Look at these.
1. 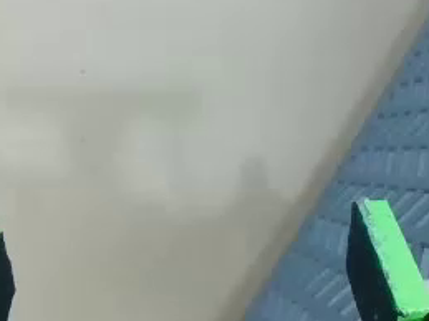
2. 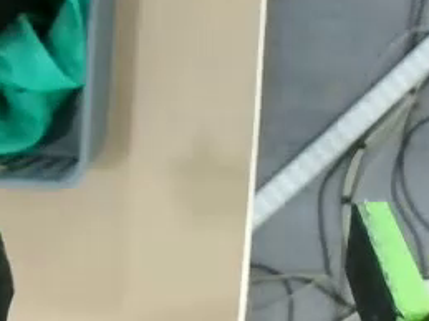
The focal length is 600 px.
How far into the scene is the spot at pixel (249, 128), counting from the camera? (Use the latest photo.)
20.0 in.
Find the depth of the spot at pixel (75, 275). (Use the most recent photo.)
20.3 in.
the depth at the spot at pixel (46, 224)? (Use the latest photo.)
20.1 in.
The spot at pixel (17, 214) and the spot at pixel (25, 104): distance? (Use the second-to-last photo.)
1.8 in.
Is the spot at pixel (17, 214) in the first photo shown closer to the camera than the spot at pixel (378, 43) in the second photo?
Yes.
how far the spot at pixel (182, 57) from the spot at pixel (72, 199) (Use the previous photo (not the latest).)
2.9 in.
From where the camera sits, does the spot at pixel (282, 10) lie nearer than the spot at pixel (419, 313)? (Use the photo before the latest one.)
No.
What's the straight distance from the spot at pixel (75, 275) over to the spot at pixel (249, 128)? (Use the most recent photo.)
7.8 in.
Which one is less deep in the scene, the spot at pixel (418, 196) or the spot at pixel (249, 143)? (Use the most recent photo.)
The spot at pixel (249, 143).
